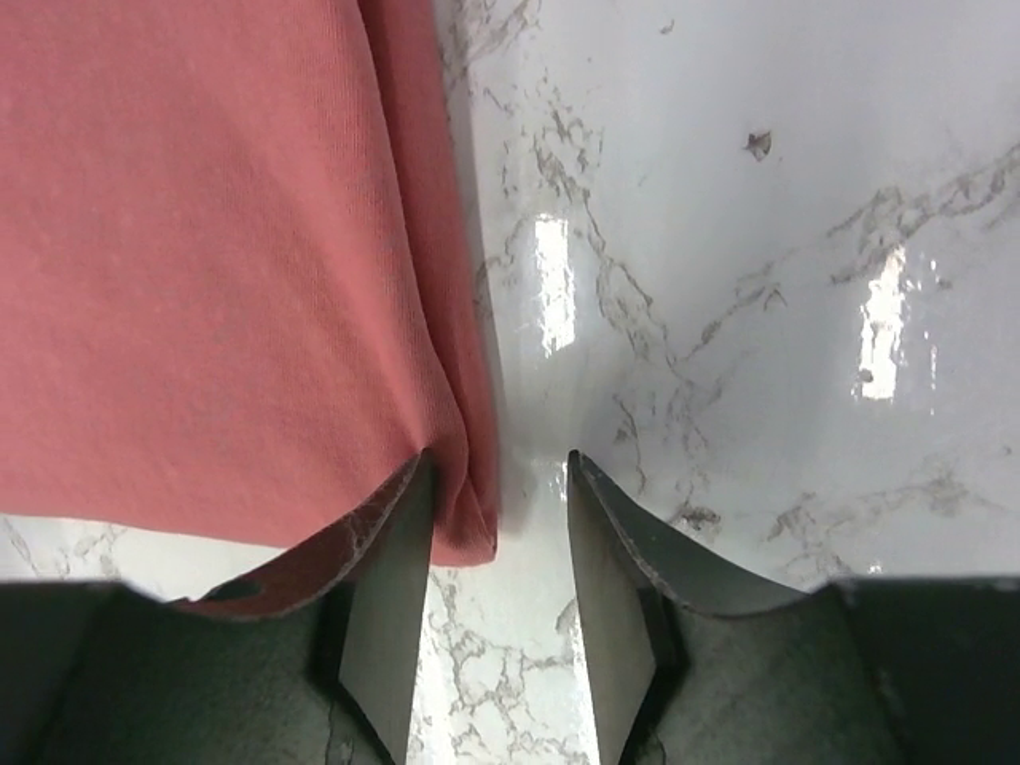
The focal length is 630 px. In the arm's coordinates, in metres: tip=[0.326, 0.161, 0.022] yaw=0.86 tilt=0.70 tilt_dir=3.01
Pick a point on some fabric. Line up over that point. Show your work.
Fabric: pixel (239, 335)
Where the gripper would land: (517, 454)
Error right in the image ≈ -0.073 m
Error up in the image ≈ 0.027 m
Image right, in the arm's axes = (cos(yaw), sin(yaw)) = (cos(0.86), sin(0.86)) = (0.652, 0.758)
Image up, in the arm's axes = (-sin(yaw), cos(yaw)) = (-0.758, 0.652)
Move = error right * image right + error up * image up = -0.073 * (0.652, 0.758) + 0.027 * (-0.758, 0.652) = (-0.068, -0.038) m
Target = tip + move = (0.326, 0.161) + (-0.068, -0.038) = (0.258, 0.123) m
Distance to move = sqrt((-0.068)^2 + (-0.038)^2) = 0.078 m
Lined up to begin with (within 0.02 m)? 0.078 >= 0.02, so no
